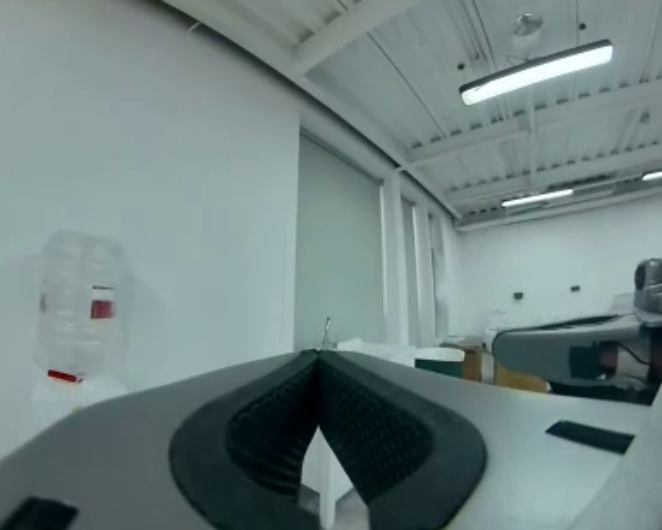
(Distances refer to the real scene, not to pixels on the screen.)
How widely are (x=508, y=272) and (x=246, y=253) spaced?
5.415 meters

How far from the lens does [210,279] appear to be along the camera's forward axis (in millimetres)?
1218

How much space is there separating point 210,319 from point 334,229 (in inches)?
55.48

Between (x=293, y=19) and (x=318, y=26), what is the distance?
7.34 inches

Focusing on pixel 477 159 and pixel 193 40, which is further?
pixel 477 159

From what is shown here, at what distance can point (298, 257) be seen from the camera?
191.4 cm

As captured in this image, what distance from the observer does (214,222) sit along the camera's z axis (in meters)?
1.246

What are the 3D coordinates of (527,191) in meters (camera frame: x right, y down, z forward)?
(3.434, -1.160, 3.836)

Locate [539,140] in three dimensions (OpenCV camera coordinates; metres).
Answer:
(2.701, -1.487, 2.599)

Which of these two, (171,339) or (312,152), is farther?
(312,152)

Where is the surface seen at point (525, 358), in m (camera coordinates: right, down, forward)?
(0.133, 0.068, 0.156)

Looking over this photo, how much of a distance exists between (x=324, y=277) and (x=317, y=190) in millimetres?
762

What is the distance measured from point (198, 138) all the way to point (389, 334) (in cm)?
268.4

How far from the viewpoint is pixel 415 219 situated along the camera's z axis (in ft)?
13.225

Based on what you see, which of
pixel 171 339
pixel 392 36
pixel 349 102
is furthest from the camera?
pixel 349 102

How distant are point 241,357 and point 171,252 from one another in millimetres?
655

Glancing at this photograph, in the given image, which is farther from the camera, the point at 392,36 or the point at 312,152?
the point at 312,152

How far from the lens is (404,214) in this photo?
3.774 m

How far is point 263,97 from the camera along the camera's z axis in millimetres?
1547

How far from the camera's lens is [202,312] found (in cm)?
117.0

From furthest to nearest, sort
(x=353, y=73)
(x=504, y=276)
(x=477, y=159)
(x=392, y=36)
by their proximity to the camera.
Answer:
(x=504, y=276)
(x=477, y=159)
(x=353, y=73)
(x=392, y=36)

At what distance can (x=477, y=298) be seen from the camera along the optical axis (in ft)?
17.043

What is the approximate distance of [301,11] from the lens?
3.912 ft
